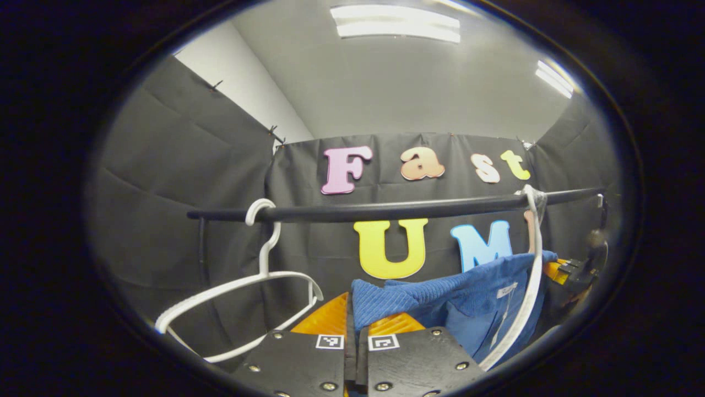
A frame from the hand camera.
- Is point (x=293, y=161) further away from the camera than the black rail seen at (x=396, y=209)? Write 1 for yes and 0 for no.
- 1
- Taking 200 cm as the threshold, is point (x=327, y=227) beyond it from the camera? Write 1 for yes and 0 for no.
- 0
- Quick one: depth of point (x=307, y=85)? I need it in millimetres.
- 1674 mm
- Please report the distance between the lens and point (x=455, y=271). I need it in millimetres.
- 606 mm
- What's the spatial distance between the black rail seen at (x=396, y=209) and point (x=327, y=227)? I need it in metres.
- 0.687 m
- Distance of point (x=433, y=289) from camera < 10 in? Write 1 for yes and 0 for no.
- 1
